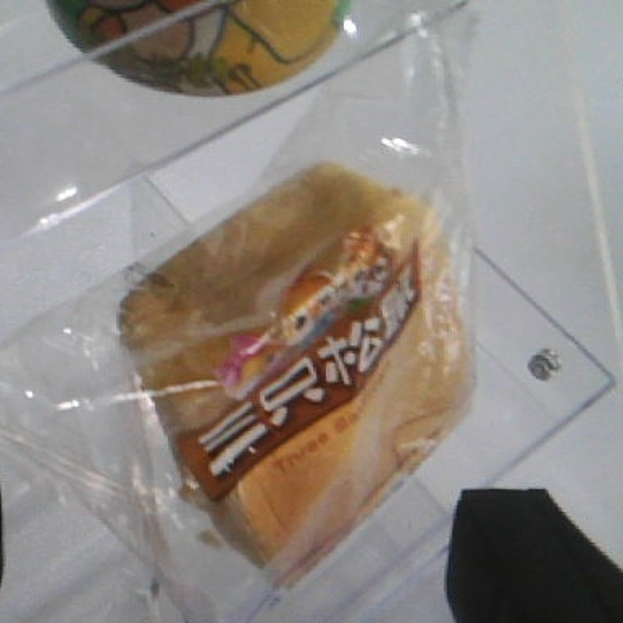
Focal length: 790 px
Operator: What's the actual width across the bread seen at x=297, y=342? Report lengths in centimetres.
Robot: 7.4
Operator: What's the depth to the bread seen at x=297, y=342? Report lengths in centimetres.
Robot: 14.6
